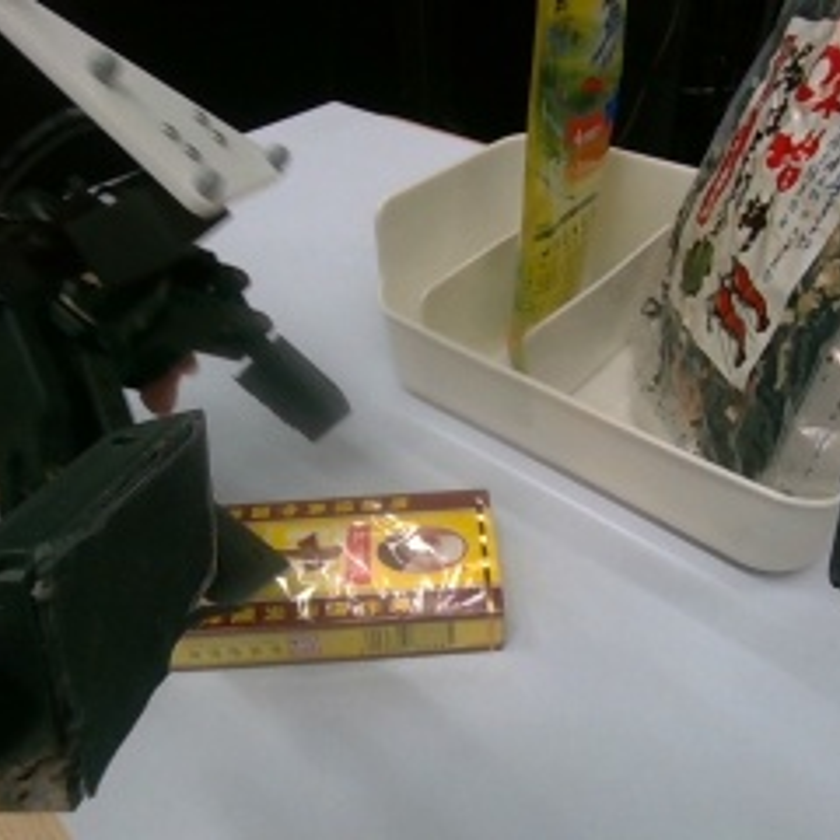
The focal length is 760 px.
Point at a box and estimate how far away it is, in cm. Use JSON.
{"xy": [390, 589], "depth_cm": 26.6}
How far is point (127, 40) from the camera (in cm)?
115.3
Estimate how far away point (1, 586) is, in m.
0.061
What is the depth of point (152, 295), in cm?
23.1
